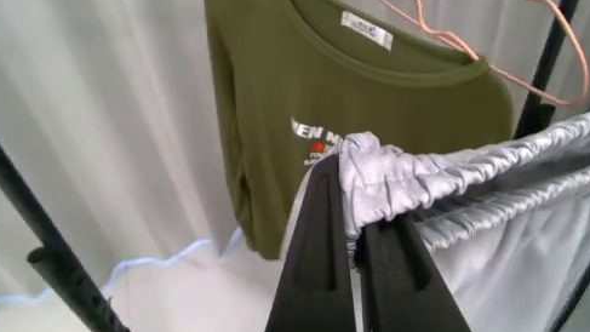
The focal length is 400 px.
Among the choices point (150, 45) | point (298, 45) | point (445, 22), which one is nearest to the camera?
point (298, 45)

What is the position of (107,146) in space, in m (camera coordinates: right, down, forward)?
(-0.507, -0.054, 1.087)

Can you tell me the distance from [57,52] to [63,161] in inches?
12.47

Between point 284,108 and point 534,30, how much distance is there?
3.859 feet

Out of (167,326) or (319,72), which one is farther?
(167,326)

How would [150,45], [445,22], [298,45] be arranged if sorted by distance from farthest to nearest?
[445,22] → [150,45] → [298,45]

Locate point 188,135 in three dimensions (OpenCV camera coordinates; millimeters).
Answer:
(-297, -86, 1123)

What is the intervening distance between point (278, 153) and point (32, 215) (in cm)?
30.1

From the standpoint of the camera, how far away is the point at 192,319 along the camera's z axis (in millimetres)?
1197

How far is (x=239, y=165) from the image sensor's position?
2.072ft

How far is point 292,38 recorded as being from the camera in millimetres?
432

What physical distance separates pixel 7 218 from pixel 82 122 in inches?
14.46

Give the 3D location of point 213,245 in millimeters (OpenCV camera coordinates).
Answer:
(-276, 274, 1361)

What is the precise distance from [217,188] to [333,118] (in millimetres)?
886

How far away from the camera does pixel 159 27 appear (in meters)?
0.950

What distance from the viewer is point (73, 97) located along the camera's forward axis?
990 mm

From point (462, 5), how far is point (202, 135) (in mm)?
862

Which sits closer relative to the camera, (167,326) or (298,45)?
(298,45)

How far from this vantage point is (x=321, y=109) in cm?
45.9

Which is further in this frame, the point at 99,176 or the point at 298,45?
the point at 99,176

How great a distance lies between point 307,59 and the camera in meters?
0.435

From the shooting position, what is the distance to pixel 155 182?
3.971ft

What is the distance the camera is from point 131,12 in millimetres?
910
